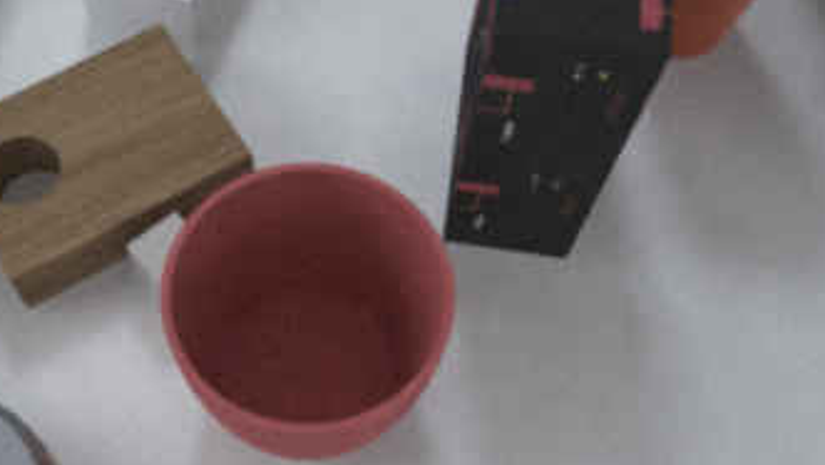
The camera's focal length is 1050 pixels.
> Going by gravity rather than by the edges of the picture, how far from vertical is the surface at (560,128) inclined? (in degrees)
0
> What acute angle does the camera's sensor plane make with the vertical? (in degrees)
63
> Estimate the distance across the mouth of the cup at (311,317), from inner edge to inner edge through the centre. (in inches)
3.3
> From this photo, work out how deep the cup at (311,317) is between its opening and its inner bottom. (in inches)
2.7
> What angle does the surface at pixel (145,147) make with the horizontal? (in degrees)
0
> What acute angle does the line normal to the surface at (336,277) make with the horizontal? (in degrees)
16
